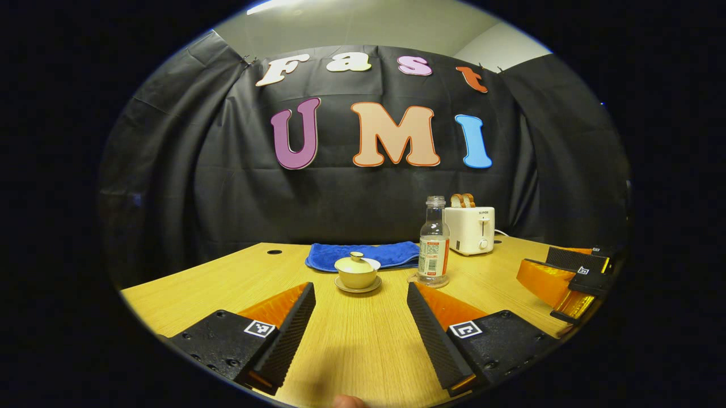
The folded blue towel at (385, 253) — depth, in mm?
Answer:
482 mm
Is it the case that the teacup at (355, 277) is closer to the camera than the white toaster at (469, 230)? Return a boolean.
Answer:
true
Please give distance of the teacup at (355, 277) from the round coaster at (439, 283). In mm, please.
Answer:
170 mm
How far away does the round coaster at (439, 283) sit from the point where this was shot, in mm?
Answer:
308 mm
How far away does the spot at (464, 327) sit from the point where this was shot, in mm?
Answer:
61 mm
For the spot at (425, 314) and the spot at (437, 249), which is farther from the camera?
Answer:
the spot at (437, 249)
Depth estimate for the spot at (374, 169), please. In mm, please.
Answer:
662 mm
